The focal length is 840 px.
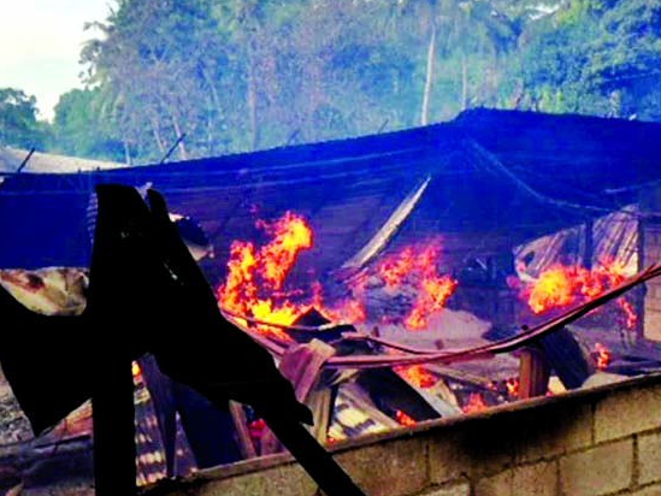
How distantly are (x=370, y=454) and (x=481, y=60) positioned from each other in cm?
5036

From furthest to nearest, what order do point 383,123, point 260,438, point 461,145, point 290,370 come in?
1. point 383,123
2. point 461,145
3. point 260,438
4. point 290,370

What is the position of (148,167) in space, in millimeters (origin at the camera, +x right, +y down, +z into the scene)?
(-2768, -1221, 12695)

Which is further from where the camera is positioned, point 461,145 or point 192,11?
point 192,11

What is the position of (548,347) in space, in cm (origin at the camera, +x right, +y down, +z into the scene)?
(208, 95, 802)

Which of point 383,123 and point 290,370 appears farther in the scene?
point 383,123

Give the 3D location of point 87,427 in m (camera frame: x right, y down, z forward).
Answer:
(-2.39, 1.77, 8.26)

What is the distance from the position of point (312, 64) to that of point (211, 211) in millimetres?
32078

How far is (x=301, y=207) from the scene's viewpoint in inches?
543

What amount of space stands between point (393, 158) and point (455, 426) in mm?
10023

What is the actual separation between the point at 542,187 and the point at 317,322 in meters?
7.51

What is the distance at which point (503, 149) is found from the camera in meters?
13.2

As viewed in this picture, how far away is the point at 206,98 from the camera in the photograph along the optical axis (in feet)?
143

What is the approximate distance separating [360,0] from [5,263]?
39729mm

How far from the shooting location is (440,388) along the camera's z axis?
10.0 metres

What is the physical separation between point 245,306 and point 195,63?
3288 centimetres

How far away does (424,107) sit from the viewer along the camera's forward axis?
152 ft

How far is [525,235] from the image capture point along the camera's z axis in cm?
1617

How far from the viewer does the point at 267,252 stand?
14.0 m

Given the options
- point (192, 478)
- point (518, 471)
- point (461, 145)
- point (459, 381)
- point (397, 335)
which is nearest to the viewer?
point (192, 478)

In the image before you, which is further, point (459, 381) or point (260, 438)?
point (459, 381)

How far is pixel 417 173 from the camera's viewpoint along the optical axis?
45.0ft

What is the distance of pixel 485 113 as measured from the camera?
11774 millimetres
